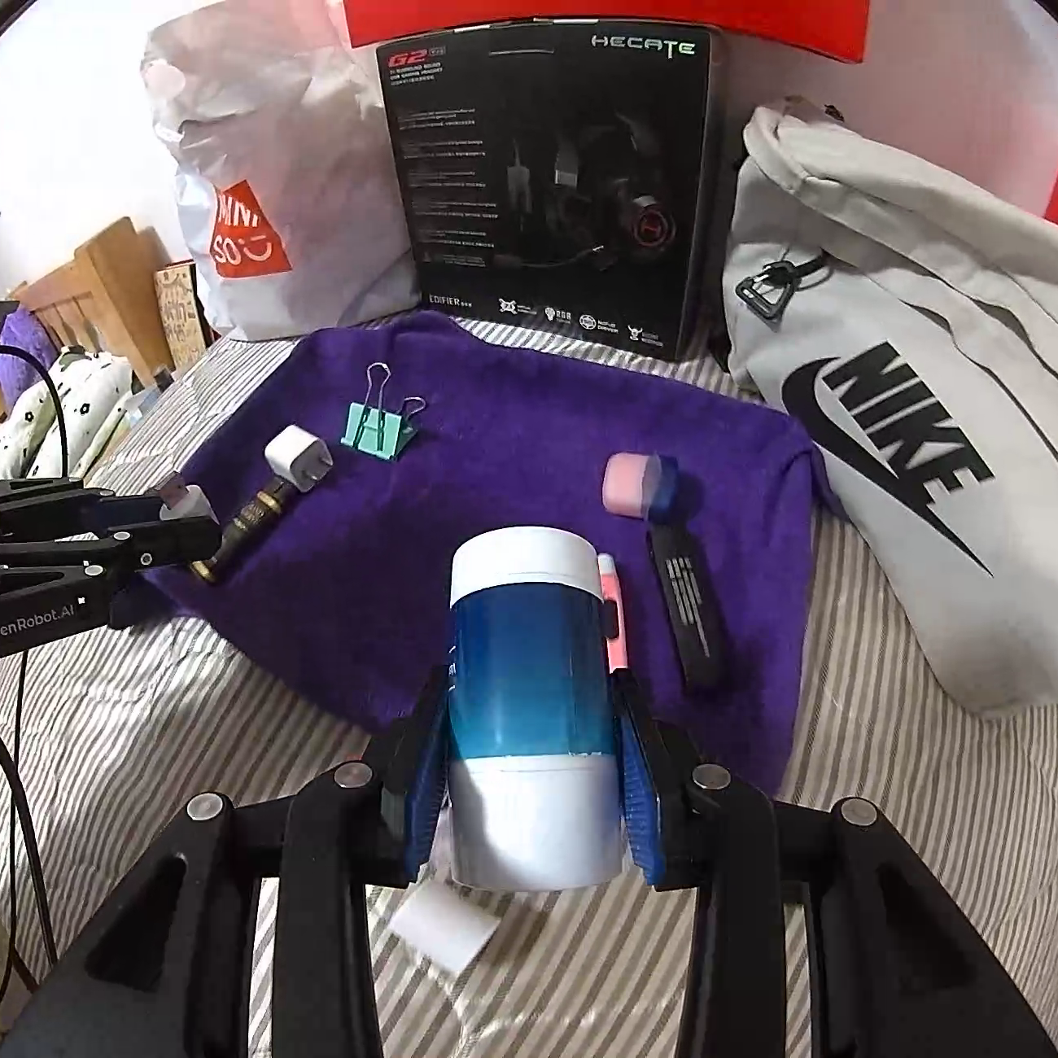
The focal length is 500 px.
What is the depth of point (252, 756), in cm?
19.5
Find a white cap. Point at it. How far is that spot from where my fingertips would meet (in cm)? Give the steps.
Where the fingertips would meet: at (536, 691), depth ≈ 12.9 cm
White cap: at (523, 553), depth ≈ 10.5 cm
Ahead = object depth − fingertip depth = 10.5 − 12.9 = -2.4 cm
Right of the fingertips ≈ -0.3 cm
Down from the fingertips ≈ -3.7 cm
Distance = √(ahead² + right² + down²) = √((-2.4)² + (-0.3)² + (-3.7)²) = 4.4 cm
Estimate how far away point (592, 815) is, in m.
0.086
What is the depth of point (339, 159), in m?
0.248
